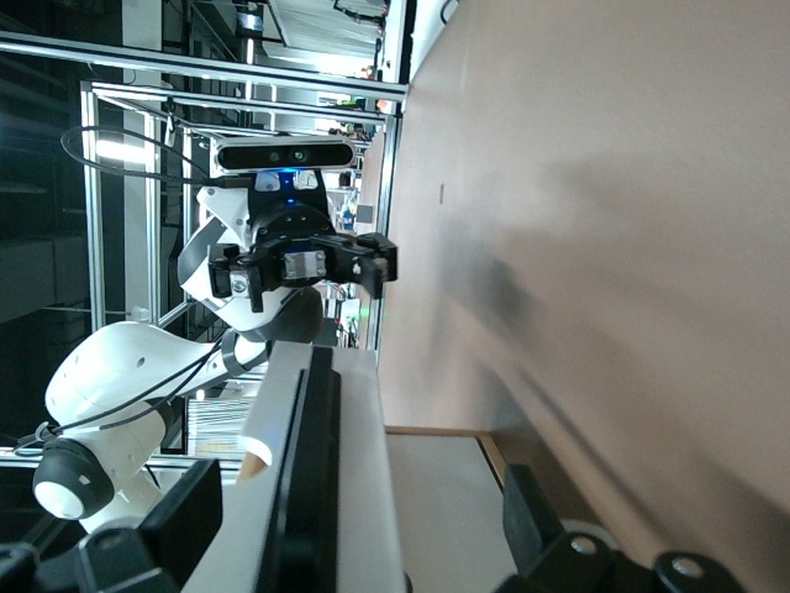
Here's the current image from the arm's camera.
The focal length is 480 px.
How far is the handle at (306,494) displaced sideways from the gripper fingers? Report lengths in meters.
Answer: 0.026 m to the left or so.
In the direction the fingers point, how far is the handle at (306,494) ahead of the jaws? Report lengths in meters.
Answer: Still 0.028 m.
